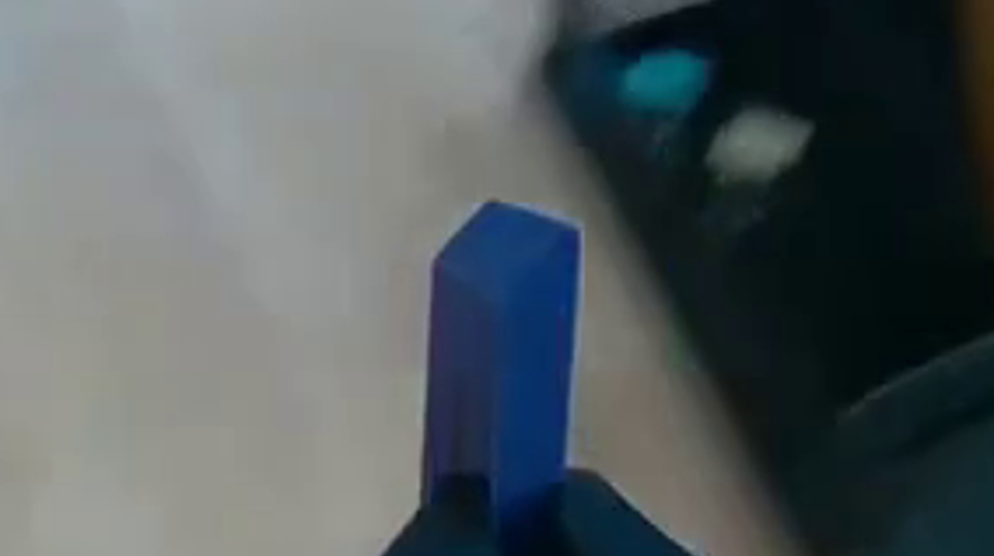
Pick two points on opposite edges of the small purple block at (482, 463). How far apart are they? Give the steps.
Physical span ≈ 1.3 cm
Opposite edges: (426, 459), (566, 469)
Apparent span = √((566 − 426)² + (469 − 459)²) = 140 px
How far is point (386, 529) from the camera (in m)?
0.224
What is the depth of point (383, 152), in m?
0.254
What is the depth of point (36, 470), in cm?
22.2
